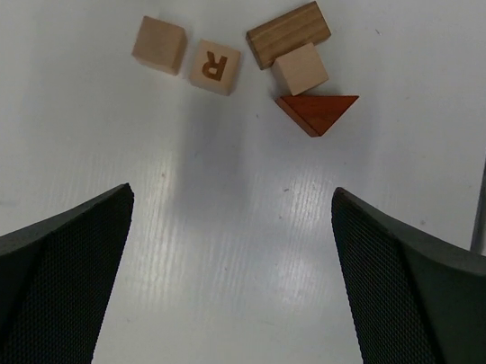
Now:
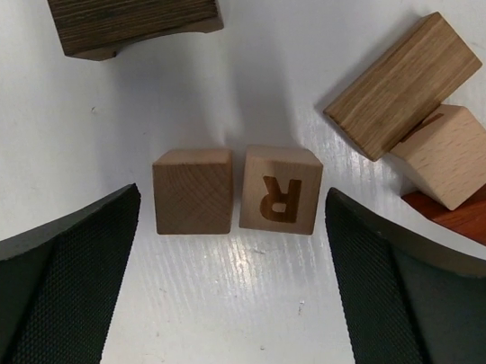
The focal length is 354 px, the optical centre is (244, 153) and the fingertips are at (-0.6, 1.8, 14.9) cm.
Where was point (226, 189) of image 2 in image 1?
[178, 41]
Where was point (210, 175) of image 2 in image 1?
[172, 31]
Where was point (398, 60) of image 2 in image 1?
[289, 17]
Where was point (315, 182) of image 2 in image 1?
[234, 61]
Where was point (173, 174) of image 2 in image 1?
[153, 23]
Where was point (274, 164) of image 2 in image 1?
[214, 45]
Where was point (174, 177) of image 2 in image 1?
[153, 25]
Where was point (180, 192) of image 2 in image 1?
[153, 33]
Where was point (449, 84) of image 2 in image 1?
[312, 38]
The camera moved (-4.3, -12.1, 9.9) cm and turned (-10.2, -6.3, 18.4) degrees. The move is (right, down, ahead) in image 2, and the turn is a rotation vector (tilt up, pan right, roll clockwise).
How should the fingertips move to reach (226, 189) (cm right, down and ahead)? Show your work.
Same point in image 1: (178, 41)
Lens distortion: small
Corrected for the turn = (178, 41) rotated by (10.2, 6.3, -18.4) degrees = (170, -6)
Shift in y = -6 − 189 = -195 px
Pixels from centre = -6 − 153 = -159 px
Depth = (focal length × move down − pixels from centre × move ahead) / shift = (354 × (-12.1) − (-159) × 9.9) / (-195) = (-4283.4 − (-1574.1)) / (-195) = -2709.3 / (-195) = 13.9 cm
Right of the camera = (x − centre x) × depth / focal length = (226 − 244) × 13.9 / 354 = -0.7 cm
Down from the camera = (y − centre y) × depth / focal length = (189 − 153) × 13.9 / 354 = 1.4 cm
Offset = (right, down, depth) − fingertips = (-0.7, 1.4, 13.9) − (-0.6, 1.8, 14.9) = (-0.1, -0.4, -1.0) cm
Between the fingers? maybe
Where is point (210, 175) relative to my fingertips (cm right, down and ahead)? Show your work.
Same point in image 1: (172, 31)
Lens distortion: small
Corrected for the turn = (172, 31) rotated by (10.2, 6.3, -18.4) degrees = (161, -15)
Shift in y = -15 − 175 = -190 px
Pixels from centre = -15 − 153 = -168 px
Depth = (focal length × move down − pixels from centre × move ahead) / shift = (354 × (-12.1) − (-168) × 9.9) / (-190) = (-4283.4 − (-1663.2)) / (-190) = -2620.2 / (-190) = 13.8 cm
Right of the camera = (x − centre x) × depth / focal length = (210 − 244) × 13.8 / 354 = -1.3 cm
Down from the camera = (y − centre y) × depth / focal length = (175 − 153) × 13.8 / 354 = 0.9 cm
Offset = (right, down, depth) − fingertips = (-1.3, 0.9, 13.8) − (-0.6, 1.8, 14.9) = (-0.7, -0.9, -1.1) cm
Between the fingers? maybe
